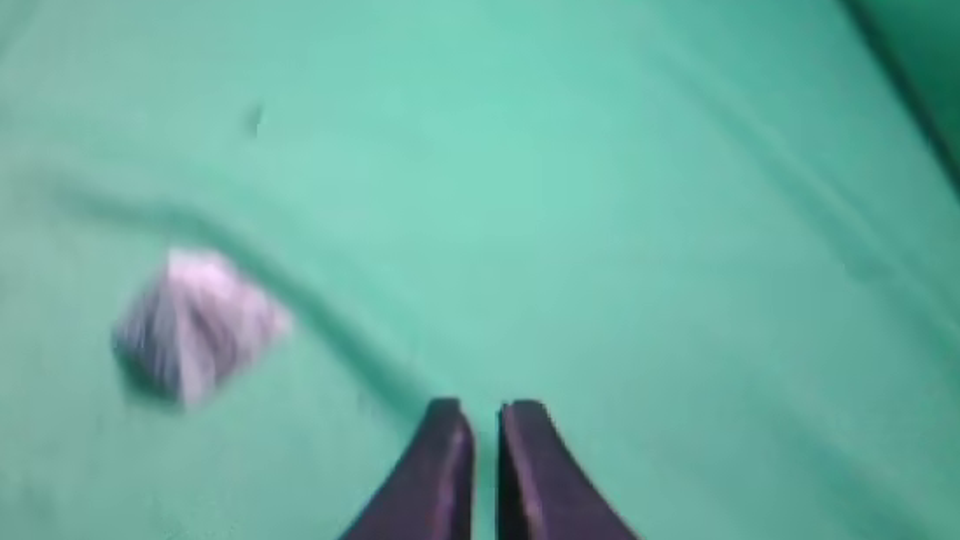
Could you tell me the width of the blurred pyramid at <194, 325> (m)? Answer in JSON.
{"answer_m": 0.057}
